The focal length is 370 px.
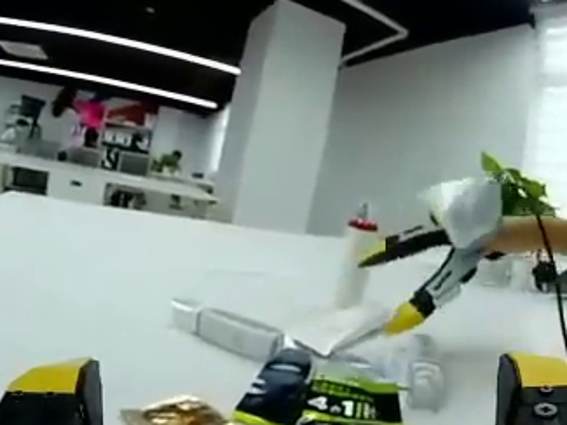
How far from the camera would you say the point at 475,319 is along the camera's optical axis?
553 millimetres

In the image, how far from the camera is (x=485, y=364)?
1.199ft

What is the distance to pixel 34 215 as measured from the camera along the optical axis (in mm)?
666

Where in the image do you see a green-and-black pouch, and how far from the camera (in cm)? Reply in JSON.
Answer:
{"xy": [327, 403], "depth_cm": 25.7}

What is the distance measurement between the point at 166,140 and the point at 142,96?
80.4cm

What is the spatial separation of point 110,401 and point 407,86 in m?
3.66

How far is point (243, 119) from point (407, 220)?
170.5cm

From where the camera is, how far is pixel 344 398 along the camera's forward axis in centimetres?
26.6

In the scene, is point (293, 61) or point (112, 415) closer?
point (112, 415)

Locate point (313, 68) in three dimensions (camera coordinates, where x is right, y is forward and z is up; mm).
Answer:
(272, 3241, 1329)

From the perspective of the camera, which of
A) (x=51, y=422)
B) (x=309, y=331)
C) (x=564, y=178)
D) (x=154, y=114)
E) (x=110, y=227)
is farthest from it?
(x=154, y=114)

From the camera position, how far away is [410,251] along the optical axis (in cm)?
44.9

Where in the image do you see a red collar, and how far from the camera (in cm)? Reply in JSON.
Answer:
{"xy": [363, 225], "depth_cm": 53.8}

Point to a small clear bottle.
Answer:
[424, 368]

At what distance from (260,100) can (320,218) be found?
158.1 centimetres

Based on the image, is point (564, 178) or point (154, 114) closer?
point (564, 178)

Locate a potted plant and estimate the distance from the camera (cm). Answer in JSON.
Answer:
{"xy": [508, 188], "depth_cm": 95.8}

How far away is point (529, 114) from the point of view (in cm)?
223.2

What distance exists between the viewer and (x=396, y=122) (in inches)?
133.16

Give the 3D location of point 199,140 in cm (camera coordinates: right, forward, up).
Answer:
(-123.2, 526.6, 105.2)

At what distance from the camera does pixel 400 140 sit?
130.47 inches
